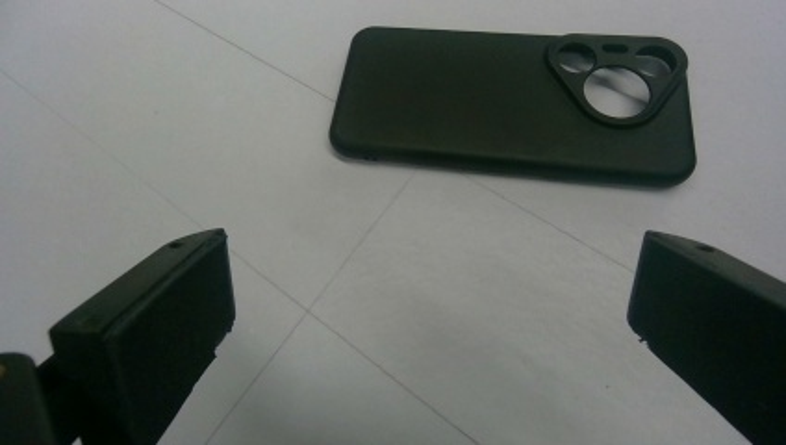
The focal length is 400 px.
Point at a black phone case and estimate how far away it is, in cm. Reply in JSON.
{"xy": [514, 99], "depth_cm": 19.2}
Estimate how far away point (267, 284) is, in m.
0.182
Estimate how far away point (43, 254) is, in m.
0.199
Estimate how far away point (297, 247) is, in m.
0.187
